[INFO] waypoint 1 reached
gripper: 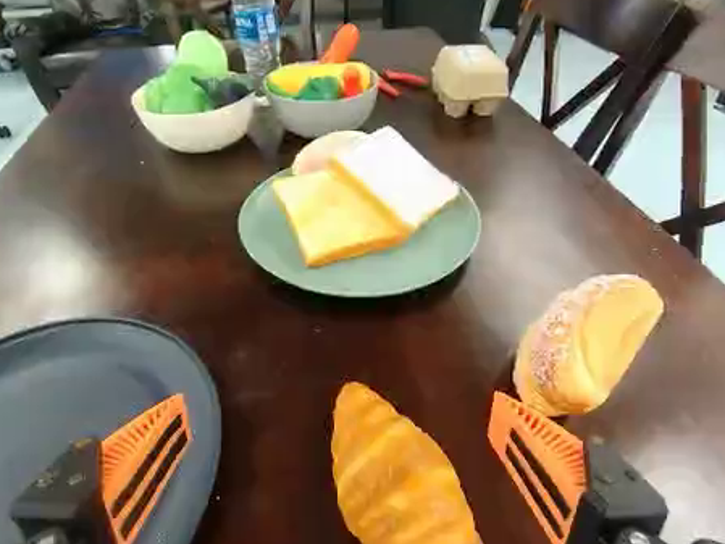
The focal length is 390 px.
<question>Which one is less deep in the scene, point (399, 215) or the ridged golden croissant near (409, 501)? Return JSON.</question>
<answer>{"answer": "ridged golden croissant near (409, 501)"}</answer>
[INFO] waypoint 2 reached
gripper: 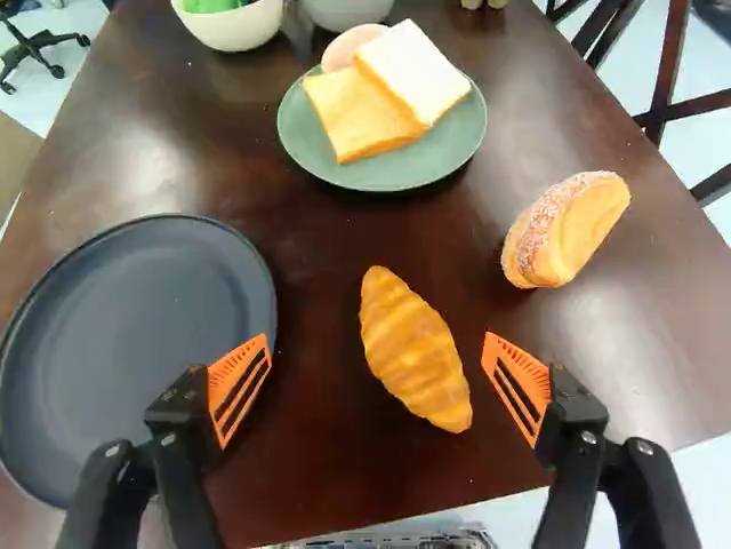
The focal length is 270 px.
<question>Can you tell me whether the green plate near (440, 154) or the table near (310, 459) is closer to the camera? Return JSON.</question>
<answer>{"answer": "table"}</answer>
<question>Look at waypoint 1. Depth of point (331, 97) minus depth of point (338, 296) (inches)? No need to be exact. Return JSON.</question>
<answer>{"answer_in": 7}</answer>
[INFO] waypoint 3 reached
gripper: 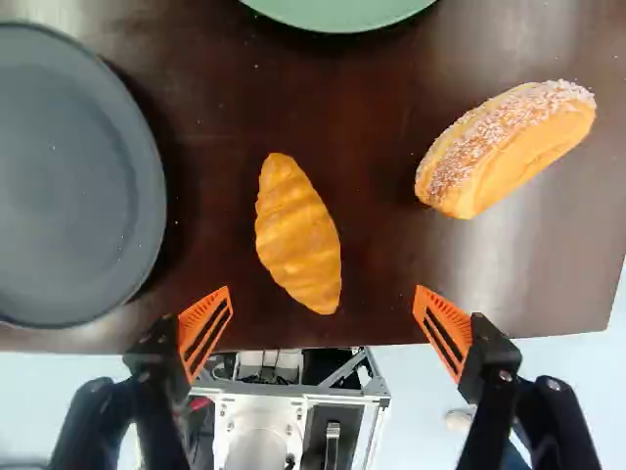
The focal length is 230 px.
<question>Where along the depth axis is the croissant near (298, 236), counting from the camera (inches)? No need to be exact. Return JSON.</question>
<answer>{"answer_in": 7}</answer>
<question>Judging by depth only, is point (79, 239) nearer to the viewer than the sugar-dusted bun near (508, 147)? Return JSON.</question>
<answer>{"answer": false}</answer>
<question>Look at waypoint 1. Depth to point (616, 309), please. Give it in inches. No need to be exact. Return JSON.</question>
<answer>{"answer_in": 11}</answer>
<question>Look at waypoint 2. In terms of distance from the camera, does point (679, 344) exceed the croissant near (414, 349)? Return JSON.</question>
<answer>{"answer": true}</answer>
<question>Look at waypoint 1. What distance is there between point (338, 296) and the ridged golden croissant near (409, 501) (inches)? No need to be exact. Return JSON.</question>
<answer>{"answer_in": 8}</answer>
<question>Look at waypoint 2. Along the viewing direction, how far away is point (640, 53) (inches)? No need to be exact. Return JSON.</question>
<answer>{"answer_in": 61}</answer>
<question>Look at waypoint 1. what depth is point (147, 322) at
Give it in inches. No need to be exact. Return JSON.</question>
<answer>{"answer_in": 13}</answer>
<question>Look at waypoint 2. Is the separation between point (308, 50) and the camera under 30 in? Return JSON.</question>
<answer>{"answer": true}</answer>
